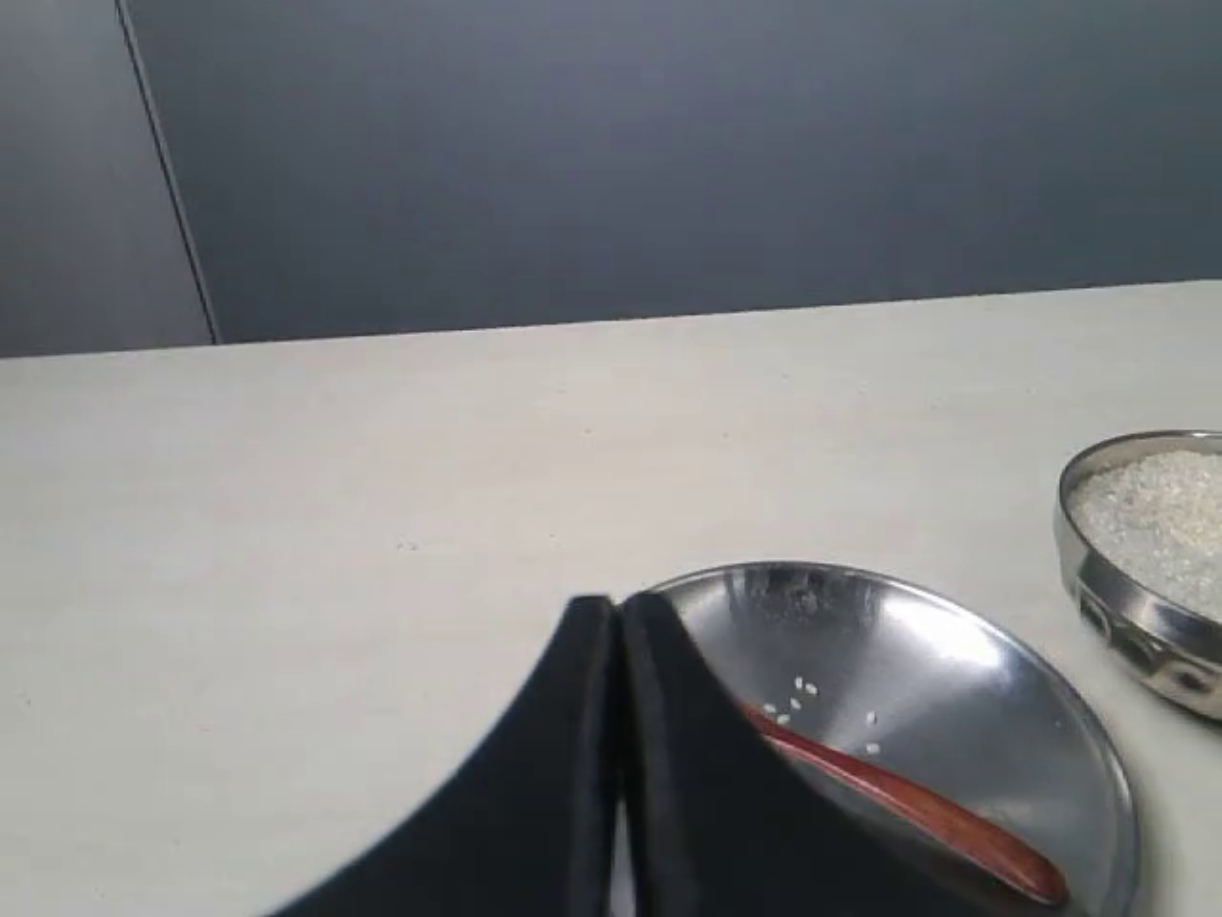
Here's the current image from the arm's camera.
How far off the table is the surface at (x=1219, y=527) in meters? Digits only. 0.045
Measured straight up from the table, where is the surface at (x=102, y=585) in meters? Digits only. 0.000
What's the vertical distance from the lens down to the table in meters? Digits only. 0.271
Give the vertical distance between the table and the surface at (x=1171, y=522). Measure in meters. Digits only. 0.047
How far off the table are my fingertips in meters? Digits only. 0.186
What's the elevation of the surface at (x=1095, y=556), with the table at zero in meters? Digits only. 0.062
